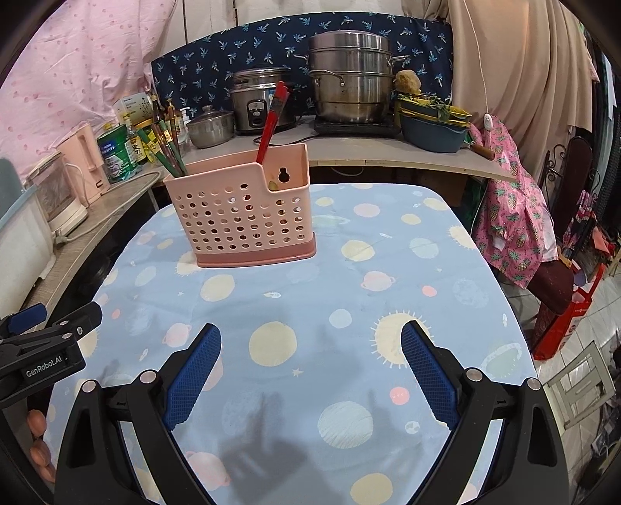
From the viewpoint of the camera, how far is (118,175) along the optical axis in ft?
2.03

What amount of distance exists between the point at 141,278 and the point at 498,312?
537 mm

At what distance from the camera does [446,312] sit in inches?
9.78

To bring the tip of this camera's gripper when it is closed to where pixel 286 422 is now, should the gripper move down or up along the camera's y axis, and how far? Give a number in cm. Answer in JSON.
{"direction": "down", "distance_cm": 11.0}

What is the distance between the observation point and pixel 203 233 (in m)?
0.31

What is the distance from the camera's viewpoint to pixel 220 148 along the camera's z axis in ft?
2.34

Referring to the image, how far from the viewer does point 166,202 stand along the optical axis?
679mm

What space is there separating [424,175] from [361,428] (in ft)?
2.25

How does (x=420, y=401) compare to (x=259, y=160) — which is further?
(x=259, y=160)

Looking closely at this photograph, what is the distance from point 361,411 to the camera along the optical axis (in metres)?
0.18

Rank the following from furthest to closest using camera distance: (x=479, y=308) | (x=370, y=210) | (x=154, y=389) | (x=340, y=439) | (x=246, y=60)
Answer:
(x=246, y=60)
(x=370, y=210)
(x=479, y=308)
(x=340, y=439)
(x=154, y=389)

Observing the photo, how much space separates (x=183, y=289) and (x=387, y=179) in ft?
1.87

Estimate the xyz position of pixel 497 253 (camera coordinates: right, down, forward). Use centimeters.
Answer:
(68.7, -2.8, 69.6)

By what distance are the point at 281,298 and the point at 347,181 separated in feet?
1.39

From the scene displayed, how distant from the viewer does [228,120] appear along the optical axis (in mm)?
729

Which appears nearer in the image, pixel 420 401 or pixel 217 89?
pixel 420 401

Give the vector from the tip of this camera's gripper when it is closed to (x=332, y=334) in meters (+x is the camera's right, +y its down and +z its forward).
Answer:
(0.020, 0.041, 0.117)

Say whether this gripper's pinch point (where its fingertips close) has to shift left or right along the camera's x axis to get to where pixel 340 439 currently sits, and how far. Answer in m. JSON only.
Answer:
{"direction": "right", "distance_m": 0.023}

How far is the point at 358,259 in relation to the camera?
32.6 cm

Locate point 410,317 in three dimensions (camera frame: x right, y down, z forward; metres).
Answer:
(0.111, 0.064, 0.251)

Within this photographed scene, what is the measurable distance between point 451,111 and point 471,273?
54.8cm

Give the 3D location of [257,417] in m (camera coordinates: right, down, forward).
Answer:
(-0.051, 0.145, 0.186)

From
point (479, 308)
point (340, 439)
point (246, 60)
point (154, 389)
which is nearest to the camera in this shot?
point (154, 389)

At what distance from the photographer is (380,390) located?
0.20 metres

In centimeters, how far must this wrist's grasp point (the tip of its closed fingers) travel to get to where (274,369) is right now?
12.4

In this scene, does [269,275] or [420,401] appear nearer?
[420,401]

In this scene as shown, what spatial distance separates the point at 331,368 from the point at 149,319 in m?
0.25
